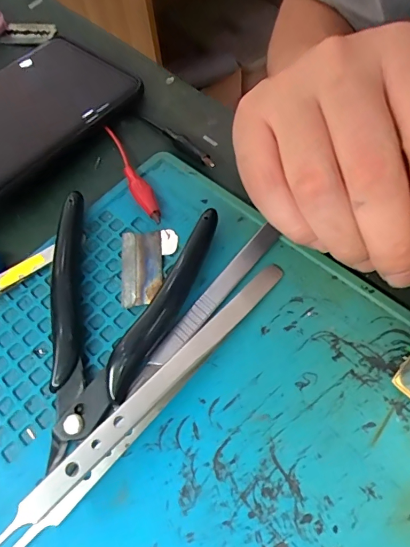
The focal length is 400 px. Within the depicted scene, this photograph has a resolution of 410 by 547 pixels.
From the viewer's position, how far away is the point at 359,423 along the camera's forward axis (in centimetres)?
15.1

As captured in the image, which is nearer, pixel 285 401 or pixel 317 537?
pixel 317 537

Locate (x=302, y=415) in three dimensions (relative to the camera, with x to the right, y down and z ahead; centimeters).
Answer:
(3.7, 5.4, 15.4)

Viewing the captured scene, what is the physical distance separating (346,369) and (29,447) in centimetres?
12.7

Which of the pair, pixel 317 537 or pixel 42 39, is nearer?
pixel 317 537

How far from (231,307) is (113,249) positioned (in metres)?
0.07

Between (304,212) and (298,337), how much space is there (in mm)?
53

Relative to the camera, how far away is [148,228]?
0.20 metres

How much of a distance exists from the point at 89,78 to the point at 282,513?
233mm

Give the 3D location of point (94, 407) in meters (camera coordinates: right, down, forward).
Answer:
(-0.042, 0.051, 0.154)

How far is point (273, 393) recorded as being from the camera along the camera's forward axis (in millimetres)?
158

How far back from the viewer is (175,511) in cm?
14.1

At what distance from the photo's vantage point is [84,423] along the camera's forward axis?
0.498ft

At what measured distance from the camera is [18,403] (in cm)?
16.3

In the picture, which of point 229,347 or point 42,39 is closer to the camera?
point 229,347

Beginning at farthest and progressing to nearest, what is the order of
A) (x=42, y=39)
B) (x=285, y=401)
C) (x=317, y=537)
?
(x=42, y=39)
(x=285, y=401)
(x=317, y=537)

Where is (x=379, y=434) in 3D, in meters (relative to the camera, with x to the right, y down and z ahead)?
(0.064, 0.059, 0.149)

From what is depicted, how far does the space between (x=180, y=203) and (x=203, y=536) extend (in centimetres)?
14.2

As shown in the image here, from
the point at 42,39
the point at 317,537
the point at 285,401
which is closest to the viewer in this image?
the point at 317,537

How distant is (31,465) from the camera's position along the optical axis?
0.15 metres

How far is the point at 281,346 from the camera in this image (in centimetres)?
16.7

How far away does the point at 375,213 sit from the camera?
0.14 m

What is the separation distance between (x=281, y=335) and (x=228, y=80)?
0.98 m
